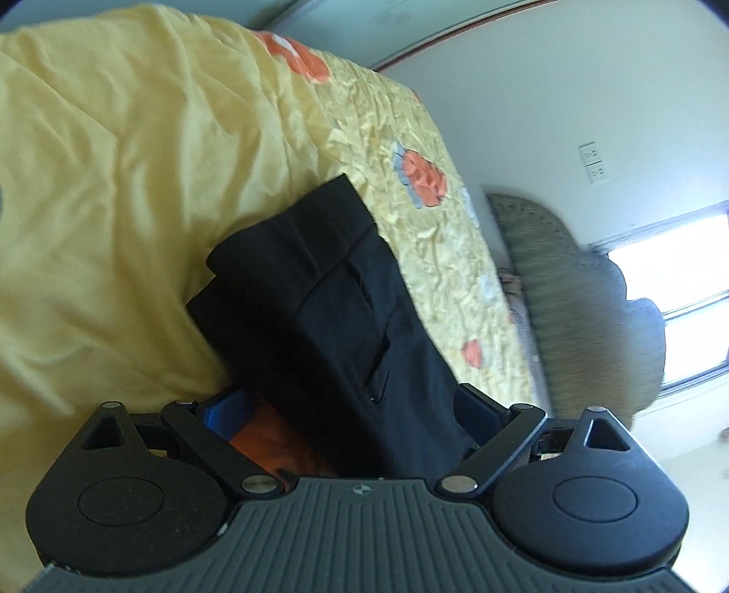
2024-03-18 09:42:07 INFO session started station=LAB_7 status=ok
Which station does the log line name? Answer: LAB_7
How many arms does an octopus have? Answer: An octopus has eight arms.
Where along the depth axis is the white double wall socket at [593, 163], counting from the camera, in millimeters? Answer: About 1156 millimeters from the camera.
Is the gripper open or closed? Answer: The gripper is open, with its two fingers spread apart.
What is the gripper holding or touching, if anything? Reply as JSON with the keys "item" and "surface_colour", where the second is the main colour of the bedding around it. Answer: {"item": "black cloth, between or just beyond the fingers", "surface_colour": "yellow"}
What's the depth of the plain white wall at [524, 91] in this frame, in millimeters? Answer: That's 1128 millimeters.
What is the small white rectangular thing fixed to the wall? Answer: It is an electrical wall outlet.
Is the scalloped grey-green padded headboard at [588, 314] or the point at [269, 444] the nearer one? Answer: Going with the point at [269, 444].
